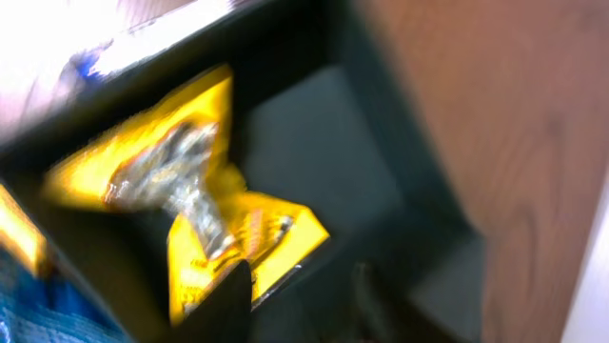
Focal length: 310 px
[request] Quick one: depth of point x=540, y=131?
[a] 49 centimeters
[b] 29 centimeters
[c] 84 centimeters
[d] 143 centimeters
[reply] b
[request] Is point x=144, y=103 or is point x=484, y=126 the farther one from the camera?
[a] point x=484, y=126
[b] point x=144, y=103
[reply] a
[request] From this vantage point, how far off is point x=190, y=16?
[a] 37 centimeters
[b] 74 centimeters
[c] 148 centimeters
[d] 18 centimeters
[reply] d
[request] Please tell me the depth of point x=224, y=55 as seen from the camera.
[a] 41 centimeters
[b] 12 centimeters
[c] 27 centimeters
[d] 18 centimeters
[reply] d
